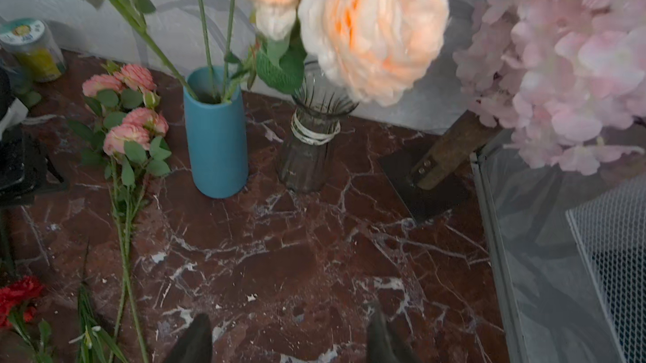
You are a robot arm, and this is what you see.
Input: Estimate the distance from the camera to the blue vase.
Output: 39.5 cm
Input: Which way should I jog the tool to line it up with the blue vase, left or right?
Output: left
